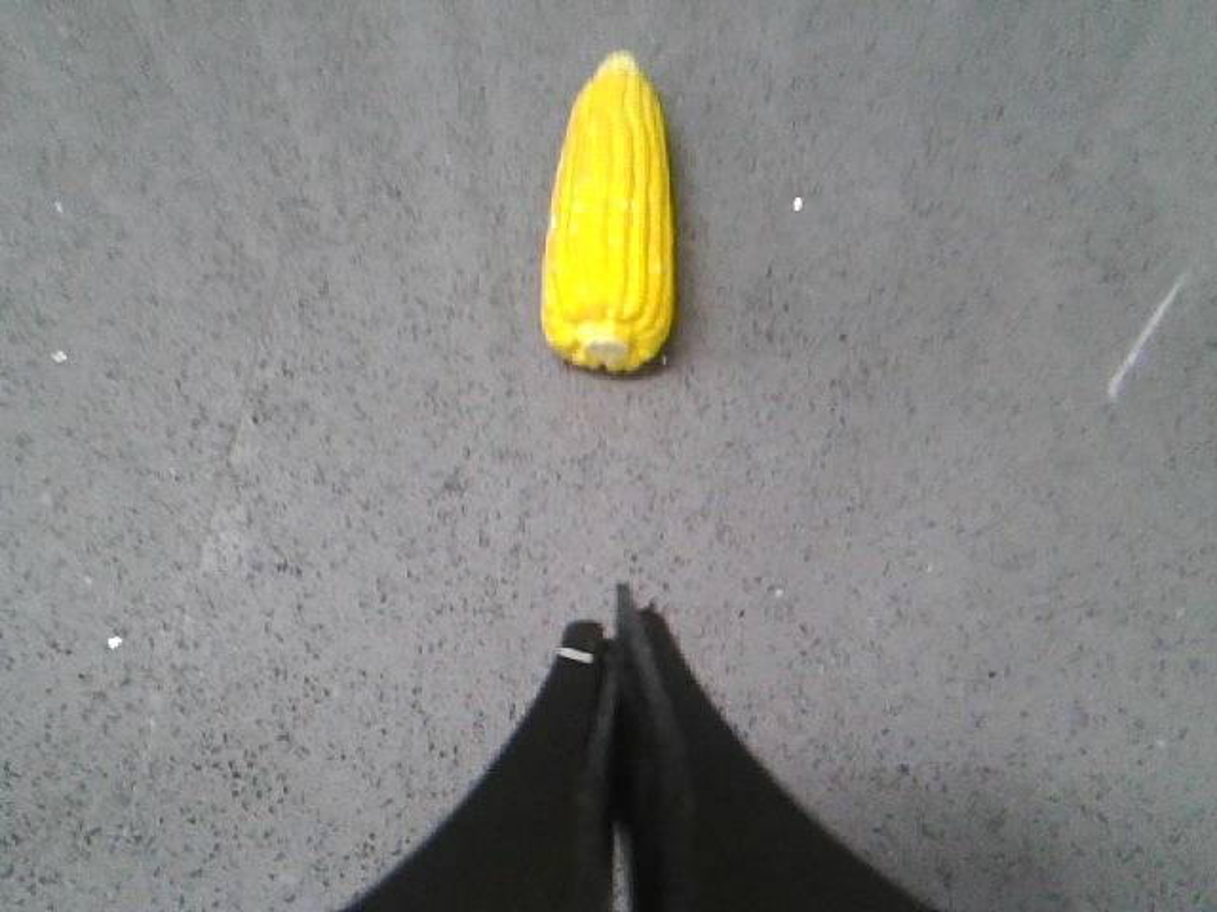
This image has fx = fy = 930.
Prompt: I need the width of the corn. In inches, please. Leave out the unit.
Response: 1.9

